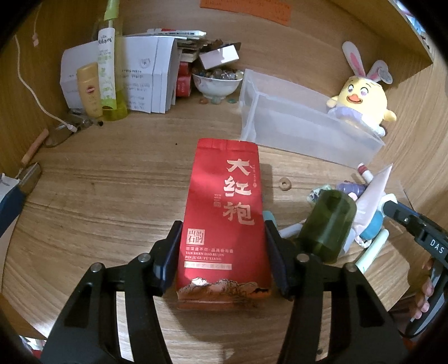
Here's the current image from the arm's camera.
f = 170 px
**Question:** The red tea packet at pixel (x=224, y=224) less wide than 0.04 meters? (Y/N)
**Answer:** N.

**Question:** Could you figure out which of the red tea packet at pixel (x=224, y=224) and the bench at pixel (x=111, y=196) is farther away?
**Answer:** bench

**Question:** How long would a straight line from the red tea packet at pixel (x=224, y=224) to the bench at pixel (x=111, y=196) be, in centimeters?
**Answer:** 11.7

